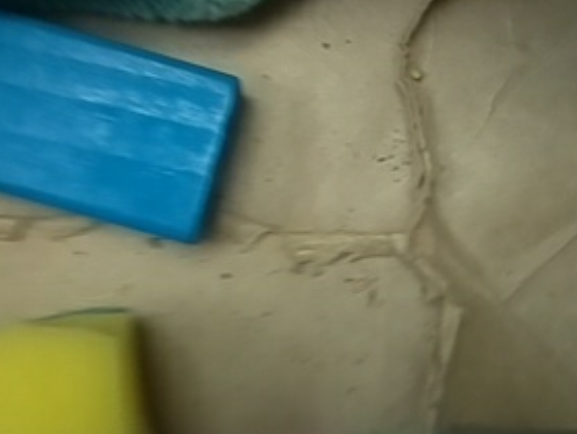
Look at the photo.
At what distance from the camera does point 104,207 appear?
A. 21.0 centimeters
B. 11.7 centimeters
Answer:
B
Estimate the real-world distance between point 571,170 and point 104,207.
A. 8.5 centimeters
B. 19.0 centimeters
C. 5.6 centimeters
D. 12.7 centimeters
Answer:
A
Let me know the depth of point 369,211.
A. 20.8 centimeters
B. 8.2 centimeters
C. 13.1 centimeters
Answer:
C
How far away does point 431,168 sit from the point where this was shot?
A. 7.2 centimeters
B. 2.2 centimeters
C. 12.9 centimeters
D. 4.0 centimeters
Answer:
C
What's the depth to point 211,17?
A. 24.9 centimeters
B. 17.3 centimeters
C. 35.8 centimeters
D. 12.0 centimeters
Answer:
D
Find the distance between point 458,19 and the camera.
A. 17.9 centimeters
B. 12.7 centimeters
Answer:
B
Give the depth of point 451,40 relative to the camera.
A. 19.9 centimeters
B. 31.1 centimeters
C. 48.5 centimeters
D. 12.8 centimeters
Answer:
D
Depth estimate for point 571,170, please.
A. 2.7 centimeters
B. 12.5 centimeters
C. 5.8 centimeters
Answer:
B
